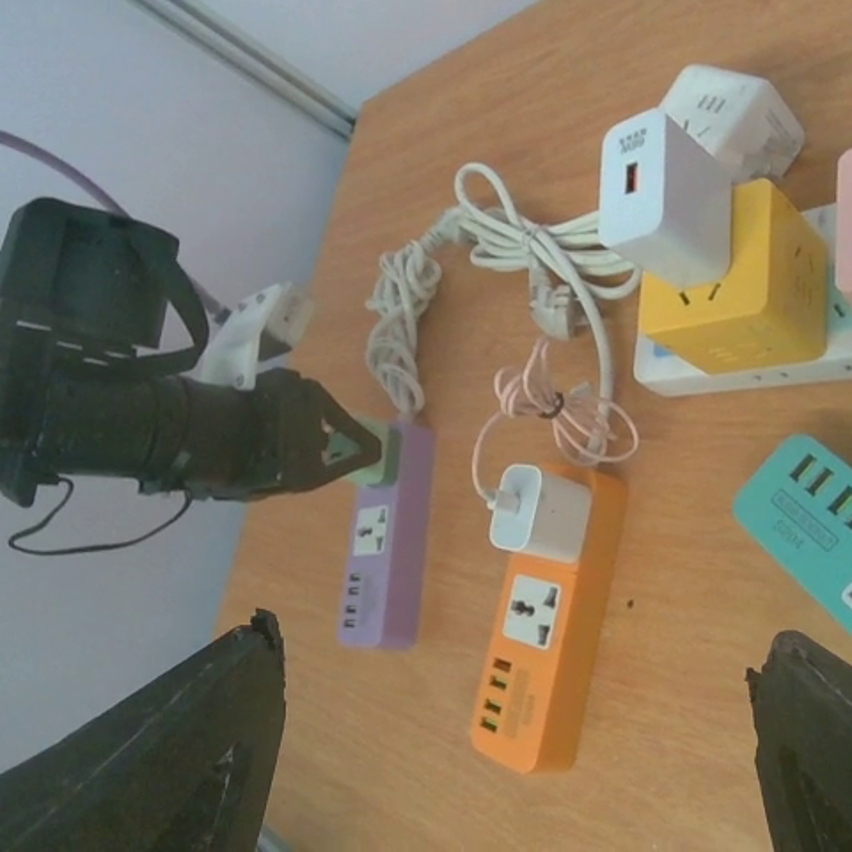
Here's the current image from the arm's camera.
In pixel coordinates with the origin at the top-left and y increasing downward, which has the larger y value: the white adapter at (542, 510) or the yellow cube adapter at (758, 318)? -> the white adapter
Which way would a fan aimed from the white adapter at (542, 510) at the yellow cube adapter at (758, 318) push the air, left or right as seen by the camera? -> right
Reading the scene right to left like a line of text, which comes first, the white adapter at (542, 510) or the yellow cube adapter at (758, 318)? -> the yellow cube adapter
